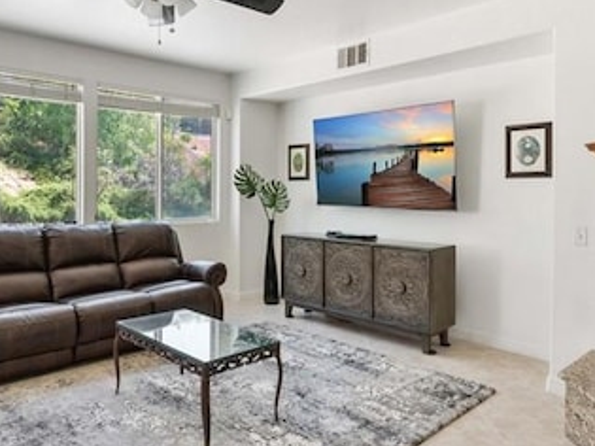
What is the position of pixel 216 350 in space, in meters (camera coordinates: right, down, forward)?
(-0.43, 0.68, 2.70)

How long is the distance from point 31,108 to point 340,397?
372cm

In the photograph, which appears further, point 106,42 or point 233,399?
point 106,42

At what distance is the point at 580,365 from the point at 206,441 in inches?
80.9

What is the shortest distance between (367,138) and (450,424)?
2775mm

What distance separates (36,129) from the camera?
15.0 ft

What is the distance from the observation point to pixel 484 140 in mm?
4208

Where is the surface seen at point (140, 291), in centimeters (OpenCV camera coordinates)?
(-130, 56, 415)

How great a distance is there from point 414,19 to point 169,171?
3154mm

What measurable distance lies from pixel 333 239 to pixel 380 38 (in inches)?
73.7

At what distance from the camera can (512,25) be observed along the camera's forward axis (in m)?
3.36

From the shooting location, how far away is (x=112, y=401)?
3099 millimetres

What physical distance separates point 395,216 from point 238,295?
220 centimetres

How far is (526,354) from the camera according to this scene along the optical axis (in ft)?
13.2

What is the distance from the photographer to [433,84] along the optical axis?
451cm

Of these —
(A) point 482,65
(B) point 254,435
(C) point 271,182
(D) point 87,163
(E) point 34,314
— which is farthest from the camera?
(C) point 271,182

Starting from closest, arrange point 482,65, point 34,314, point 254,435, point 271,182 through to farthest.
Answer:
point 254,435, point 34,314, point 482,65, point 271,182

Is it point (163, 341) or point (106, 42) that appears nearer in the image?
point (163, 341)

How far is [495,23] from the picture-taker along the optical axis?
136 inches

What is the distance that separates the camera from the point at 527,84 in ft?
12.8

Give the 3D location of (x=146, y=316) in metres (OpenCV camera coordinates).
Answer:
(-1.08, 0.66, 3.58)

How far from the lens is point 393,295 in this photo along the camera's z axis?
4255mm

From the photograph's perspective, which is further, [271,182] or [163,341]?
[271,182]
